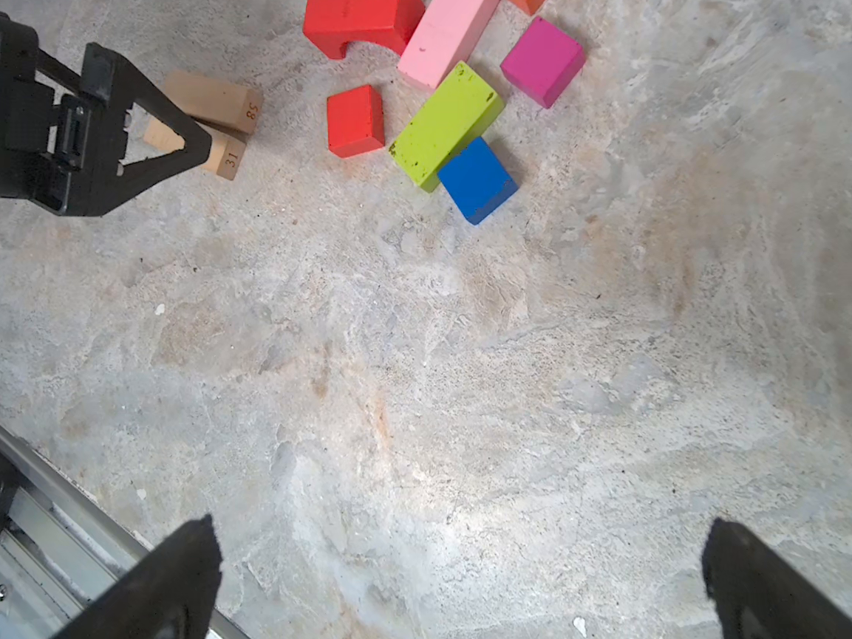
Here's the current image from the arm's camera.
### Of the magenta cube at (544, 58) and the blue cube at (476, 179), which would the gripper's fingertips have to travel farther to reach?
the magenta cube

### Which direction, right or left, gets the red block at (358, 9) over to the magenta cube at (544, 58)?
right

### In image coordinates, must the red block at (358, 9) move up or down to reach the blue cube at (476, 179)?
down

